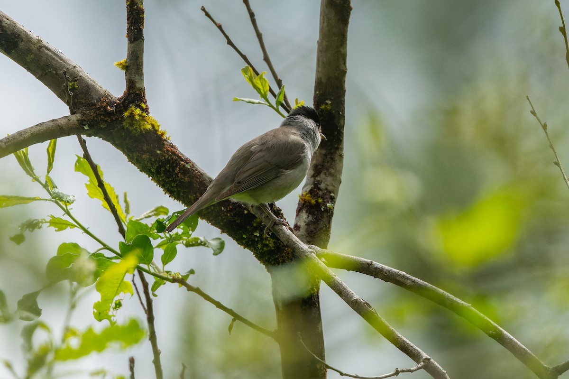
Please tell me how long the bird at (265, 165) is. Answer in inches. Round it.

My estimate is 5 in.

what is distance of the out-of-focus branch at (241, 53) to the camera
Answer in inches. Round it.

Depth: 16 in.

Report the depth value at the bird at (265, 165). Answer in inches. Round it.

18 in, roughly.

